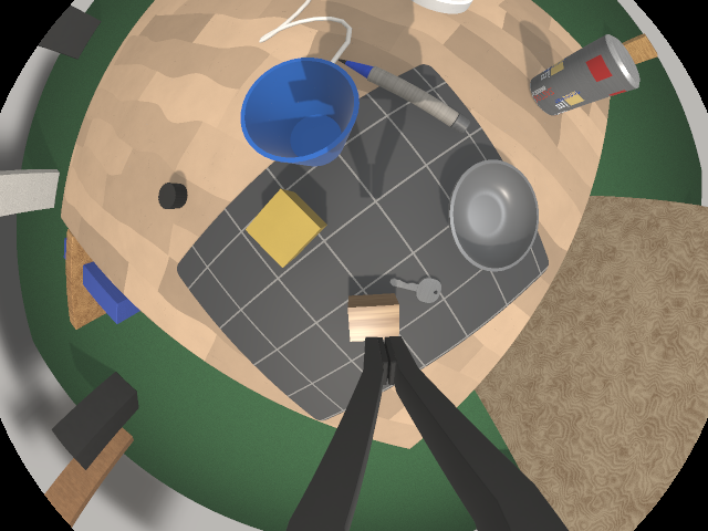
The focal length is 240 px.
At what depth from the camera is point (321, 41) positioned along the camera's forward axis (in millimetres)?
168

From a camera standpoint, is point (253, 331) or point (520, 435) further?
point (520, 435)

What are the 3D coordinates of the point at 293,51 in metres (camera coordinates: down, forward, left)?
(-0.218, 0.170, 0.061)

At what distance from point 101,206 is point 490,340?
0.562 m

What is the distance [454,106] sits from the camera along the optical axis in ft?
0.599

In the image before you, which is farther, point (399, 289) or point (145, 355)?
point (145, 355)

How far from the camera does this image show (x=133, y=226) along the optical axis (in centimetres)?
21.1

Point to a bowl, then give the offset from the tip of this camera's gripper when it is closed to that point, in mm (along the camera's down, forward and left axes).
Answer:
(493, 215), offset (-89, 91, -122)

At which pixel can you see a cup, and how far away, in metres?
(300, 112), 0.173 metres

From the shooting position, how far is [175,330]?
9.55 inches

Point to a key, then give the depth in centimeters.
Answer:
(422, 288), 22.1 centimeters

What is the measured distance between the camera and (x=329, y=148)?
12.5 centimetres

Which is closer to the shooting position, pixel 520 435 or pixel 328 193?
pixel 328 193

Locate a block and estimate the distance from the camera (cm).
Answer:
(373,316), 20.0 cm

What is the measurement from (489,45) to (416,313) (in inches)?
12.72

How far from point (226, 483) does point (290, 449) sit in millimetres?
1278

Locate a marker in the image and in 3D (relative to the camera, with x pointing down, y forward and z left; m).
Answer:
(412, 94), at (-0.149, 0.168, -0.051)

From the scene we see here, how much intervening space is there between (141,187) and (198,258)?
131 mm

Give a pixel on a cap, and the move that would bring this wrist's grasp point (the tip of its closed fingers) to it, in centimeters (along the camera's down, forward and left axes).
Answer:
(173,196), offset (-10.9, 7.3, 19.4)

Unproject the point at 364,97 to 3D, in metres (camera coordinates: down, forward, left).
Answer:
(-0.154, 0.183, -0.010)

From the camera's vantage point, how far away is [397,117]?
187mm

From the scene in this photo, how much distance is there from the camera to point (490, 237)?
208mm

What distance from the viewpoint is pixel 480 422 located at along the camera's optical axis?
3.576 feet
